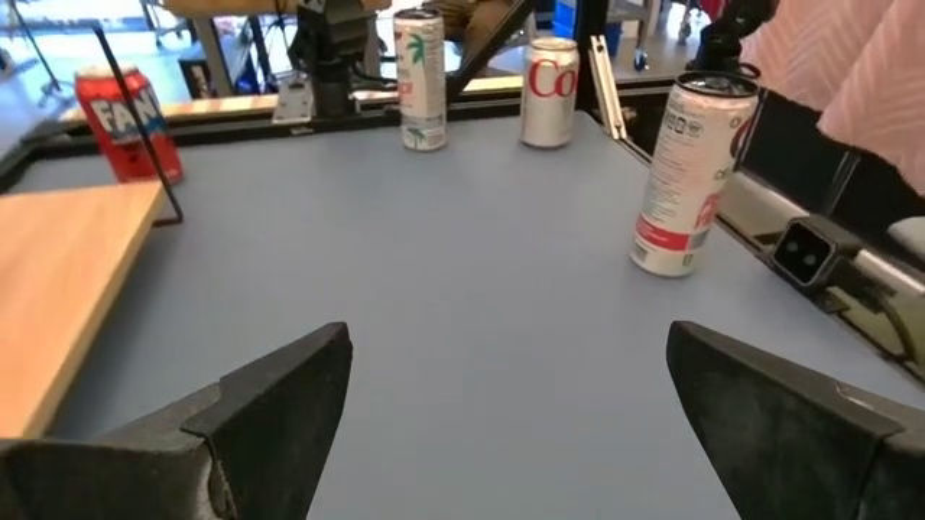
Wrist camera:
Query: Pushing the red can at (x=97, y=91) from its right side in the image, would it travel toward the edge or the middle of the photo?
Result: the edge
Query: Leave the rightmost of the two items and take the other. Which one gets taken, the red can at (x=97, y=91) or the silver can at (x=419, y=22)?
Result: the red can
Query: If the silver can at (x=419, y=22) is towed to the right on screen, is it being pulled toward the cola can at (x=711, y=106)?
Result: yes
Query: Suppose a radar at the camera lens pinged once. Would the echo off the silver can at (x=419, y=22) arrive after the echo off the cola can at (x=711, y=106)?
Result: yes
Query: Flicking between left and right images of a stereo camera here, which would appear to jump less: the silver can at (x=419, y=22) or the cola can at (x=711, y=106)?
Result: the silver can
